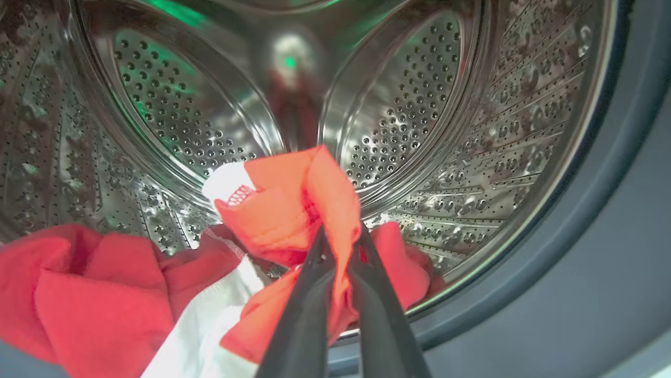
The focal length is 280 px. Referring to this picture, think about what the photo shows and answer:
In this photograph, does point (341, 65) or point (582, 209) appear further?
point (341, 65)

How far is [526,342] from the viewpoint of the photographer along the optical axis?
0.104m

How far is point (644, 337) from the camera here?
0.073 meters

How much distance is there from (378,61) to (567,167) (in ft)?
0.938

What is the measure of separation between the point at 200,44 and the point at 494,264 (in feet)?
1.225

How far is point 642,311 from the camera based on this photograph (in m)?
0.075

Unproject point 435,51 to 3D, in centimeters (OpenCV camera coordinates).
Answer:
(11.5, -15.7, 32.1)

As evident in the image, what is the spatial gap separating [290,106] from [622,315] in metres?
0.357

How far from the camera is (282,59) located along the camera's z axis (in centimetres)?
33.8

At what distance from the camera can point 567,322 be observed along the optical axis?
0.094 metres

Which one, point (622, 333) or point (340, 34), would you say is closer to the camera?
point (622, 333)

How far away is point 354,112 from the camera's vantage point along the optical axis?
0.381 metres

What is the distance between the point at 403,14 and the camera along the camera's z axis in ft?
1.028

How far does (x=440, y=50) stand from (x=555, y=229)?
274mm

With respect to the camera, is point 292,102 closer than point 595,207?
No

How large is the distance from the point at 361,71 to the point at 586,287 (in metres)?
0.323

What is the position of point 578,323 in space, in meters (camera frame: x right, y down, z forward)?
(0.086, 0.048, 0.090)

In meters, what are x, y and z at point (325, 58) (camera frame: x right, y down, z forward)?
(-0.011, -0.156, 0.341)

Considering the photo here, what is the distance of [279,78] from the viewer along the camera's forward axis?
1.148 ft

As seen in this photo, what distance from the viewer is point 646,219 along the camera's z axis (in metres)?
0.078

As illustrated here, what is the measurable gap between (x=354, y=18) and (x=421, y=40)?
0.265 feet
